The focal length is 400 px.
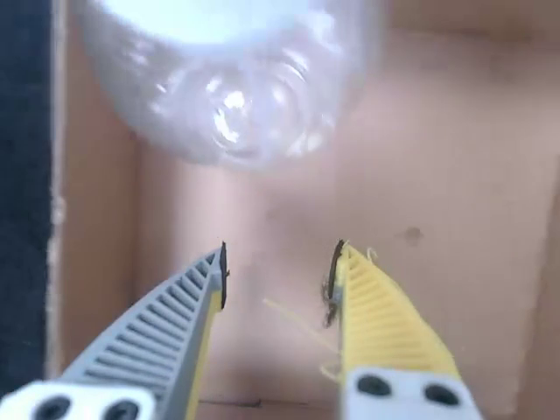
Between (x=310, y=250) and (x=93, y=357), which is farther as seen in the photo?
(x=310, y=250)

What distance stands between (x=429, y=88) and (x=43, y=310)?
0.166m

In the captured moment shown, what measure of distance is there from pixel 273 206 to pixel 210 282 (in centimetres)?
4.8

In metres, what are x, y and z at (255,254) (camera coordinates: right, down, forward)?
(-0.006, 0.019, 0.153)

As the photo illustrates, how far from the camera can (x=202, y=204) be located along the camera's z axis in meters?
0.151

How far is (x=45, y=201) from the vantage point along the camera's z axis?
0.490 ft

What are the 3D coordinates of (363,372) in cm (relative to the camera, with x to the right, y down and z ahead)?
(1.8, 3.3, 7.8)

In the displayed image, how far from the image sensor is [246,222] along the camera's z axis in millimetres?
152

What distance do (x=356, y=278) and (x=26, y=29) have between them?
5.60 inches

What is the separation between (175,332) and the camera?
94 millimetres

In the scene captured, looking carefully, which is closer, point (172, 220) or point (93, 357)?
point (93, 357)

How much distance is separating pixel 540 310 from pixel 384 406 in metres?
0.113

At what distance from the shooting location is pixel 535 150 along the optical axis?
0.146 m

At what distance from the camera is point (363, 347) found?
90mm

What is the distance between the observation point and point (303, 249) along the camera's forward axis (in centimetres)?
15.2

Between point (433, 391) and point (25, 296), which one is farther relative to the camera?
point (25, 296)

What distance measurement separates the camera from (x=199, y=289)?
0.109m

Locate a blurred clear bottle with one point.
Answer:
(232, 79)
